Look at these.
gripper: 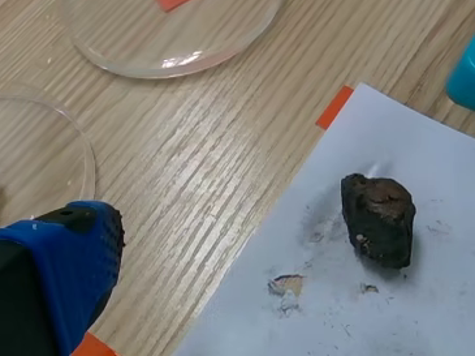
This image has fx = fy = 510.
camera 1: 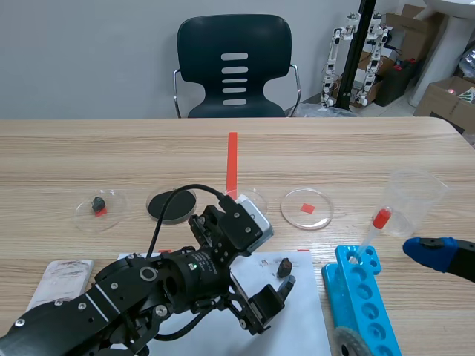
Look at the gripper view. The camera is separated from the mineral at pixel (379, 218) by 13.1 centimeters.
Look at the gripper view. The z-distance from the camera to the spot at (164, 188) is 17.2 centimeters.
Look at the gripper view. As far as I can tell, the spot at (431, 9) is 19.0 centimeters from the camera.
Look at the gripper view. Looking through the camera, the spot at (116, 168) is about 17.9 centimeters away.
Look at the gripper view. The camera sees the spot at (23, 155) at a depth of 18.9 centimeters.
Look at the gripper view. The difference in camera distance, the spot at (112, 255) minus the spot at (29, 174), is -7.6 centimeters.
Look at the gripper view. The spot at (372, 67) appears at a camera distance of 18.1 centimeters.
